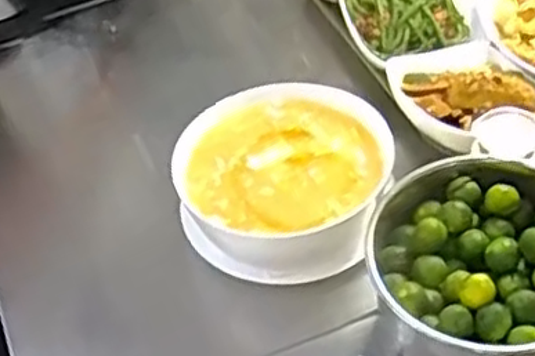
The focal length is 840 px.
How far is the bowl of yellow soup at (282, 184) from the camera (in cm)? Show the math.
Edges: (170, 173), (393, 173)
Real size ≈ 19.9 cm
Apparent size = 393 − 170 = 223 px
Distance = focal length × real size / apparent size = 840 × 19.9 / 223 = 75.0 cm
